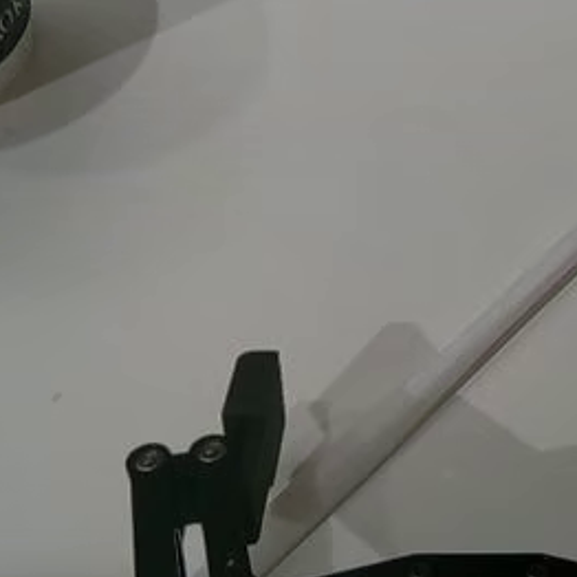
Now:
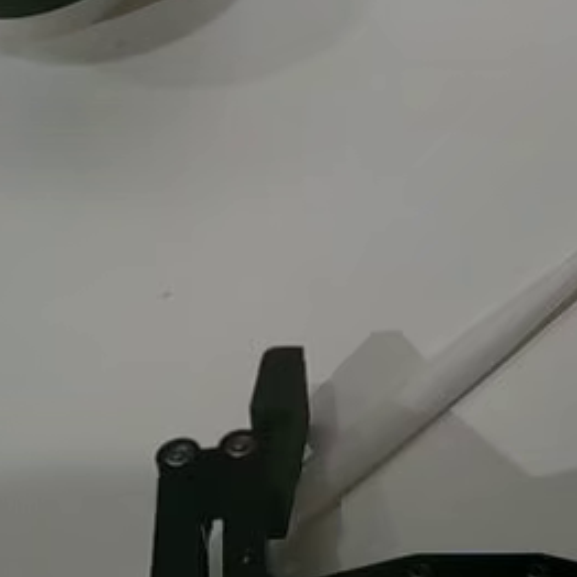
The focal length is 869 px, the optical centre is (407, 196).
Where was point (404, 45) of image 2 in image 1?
[300, 116]
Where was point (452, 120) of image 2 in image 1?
[351, 191]
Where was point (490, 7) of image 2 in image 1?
[385, 72]
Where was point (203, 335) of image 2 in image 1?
[103, 436]
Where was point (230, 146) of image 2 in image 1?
[126, 232]
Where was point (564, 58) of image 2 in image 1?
[461, 120]
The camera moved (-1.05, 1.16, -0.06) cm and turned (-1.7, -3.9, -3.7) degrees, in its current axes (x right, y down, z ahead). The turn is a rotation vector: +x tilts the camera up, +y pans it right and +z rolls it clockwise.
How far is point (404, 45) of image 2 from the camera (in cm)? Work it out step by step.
Same point in image 1: (300, 116)
Lens distortion: small
Without the rotation = (300, 116) rotated by (1.7, 3.9, 3.7) degrees = (366, 86)
Shift in y = 86 - 45 = 41 px
Pixels from centre = 86 - 196 = -110 px
Depth = (focal length * move down - pixels from centre * move ahead) / shift = (869 * 1.16 - (-110) * (-0.06)) / 41 = (1008.04 - 6.6) / 41 = 1001.44 / 41 = 24.4 cm
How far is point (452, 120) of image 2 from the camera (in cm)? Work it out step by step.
Same point in image 1: (351, 191)
Lens distortion: small
Without the rotation = (351, 191) rotated by (1.7, 3.9, 3.7) degrees = (411, 164)
Shift in y = 164 - 120 = 44 px
Pixels from centre = 164 - 196 = -32 px
Depth = (focal length * move down - pixels from centre * move ahead) / shift = (869 * 1.16 - (-32) * (-0.06)) / 44 = (1008.04 - 1.92) / 44 = 1006.12 / 44 = 22.9 cm
